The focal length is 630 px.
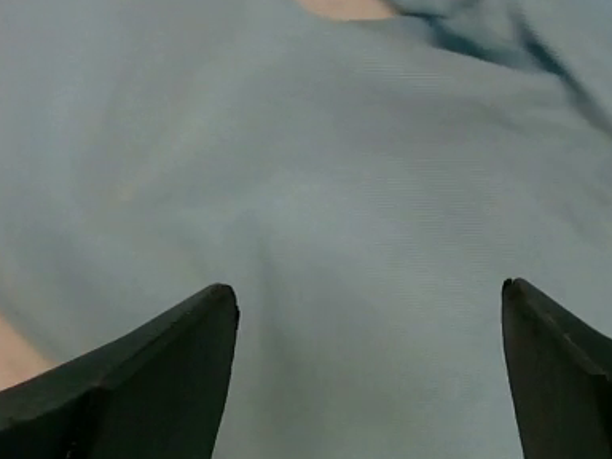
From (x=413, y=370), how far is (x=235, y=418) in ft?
0.287

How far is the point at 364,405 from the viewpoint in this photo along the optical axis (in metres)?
0.283

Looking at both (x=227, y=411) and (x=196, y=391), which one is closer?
(x=196, y=391)

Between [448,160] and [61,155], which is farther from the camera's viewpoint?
[61,155]

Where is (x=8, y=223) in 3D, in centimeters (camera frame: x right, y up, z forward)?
(-14.6, 0.3, 33.3)

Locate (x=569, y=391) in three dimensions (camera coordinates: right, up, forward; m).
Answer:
(0.039, -0.024, 0.090)

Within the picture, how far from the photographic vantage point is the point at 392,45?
0.262 metres

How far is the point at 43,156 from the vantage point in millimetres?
325

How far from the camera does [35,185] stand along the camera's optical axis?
327 mm

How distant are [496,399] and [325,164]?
0.126 metres

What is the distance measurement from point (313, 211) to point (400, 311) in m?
0.059

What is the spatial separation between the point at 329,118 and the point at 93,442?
210 mm

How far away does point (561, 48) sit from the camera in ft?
0.806

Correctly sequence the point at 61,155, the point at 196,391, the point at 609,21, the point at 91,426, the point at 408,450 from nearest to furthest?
the point at 91,426 < the point at 196,391 < the point at 609,21 < the point at 408,450 < the point at 61,155

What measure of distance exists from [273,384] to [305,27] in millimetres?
160

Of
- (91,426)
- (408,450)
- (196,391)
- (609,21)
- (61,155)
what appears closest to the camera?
(91,426)

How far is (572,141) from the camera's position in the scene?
0.250 metres

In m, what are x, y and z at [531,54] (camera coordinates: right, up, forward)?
(0.094, 0.073, 0.251)

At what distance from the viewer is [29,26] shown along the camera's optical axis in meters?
0.322

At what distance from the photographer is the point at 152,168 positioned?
30.6cm

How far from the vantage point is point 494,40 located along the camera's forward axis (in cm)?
25.2

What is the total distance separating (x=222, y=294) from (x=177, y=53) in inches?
7.30

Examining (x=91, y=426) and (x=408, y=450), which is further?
(x=408, y=450)
